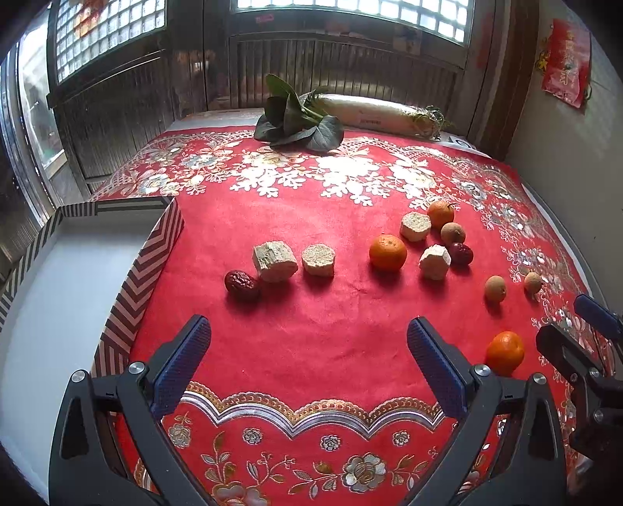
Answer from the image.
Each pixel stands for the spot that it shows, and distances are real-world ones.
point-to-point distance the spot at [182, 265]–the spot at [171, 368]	13.8 cm
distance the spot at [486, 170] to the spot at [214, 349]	56.3 cm
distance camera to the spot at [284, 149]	34.1 cm
